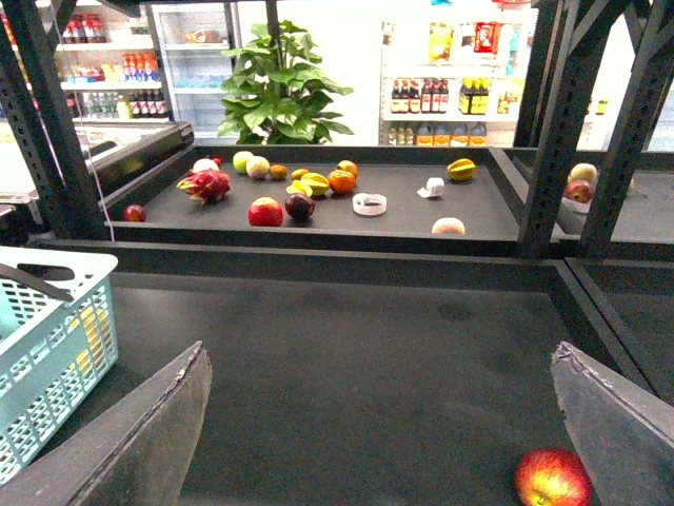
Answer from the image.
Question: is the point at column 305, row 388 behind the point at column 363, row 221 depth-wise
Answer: no

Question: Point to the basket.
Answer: column 54, row 348

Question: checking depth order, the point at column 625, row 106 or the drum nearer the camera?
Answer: I can't spot any drum.

